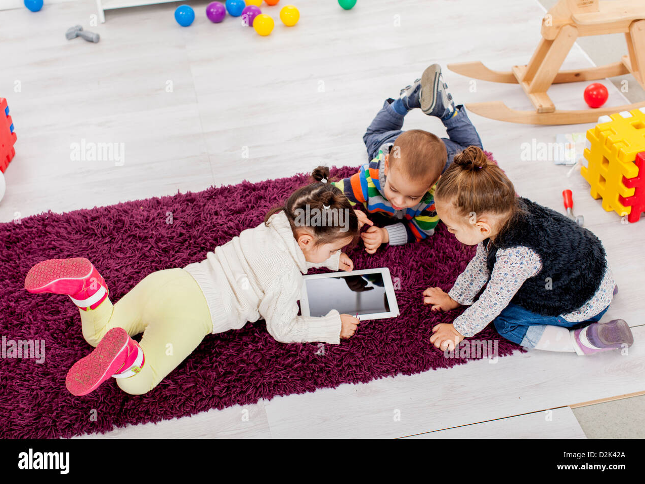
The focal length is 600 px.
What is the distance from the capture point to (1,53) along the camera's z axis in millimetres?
2559

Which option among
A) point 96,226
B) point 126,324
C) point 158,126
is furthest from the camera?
point 158,126

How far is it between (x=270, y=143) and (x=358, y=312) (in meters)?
0.81

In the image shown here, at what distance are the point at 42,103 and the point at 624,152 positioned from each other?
205cm

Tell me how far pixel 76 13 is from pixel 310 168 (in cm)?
151

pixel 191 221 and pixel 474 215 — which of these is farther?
pixel 191 221

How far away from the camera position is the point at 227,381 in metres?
1.50

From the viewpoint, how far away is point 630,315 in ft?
5.32

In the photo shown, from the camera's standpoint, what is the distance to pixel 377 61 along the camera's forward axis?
8.16 ft

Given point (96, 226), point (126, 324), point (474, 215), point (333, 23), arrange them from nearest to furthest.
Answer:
point (474, 215) → point (126, 324) → point (96, 226) → point (333, 23)

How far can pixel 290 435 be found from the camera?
1431 millimetres

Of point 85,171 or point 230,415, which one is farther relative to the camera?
point 85,171

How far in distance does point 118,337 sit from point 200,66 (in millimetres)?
1522

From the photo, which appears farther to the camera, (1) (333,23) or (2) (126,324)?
(1) (333,23)

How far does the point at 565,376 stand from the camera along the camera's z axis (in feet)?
4.97

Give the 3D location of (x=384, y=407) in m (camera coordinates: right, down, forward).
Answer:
(0.15, 0.40, 1.47)

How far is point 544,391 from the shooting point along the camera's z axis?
4.89ft

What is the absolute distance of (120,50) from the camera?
8.46 feet

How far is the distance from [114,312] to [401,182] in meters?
0.79

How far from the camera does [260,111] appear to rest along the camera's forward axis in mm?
2293

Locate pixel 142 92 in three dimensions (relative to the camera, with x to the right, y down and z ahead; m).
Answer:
(-0.71, -0.59, 2.38)

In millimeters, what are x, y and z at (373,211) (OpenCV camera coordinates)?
(154, -92, 1842)

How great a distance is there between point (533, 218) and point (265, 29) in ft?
5.53
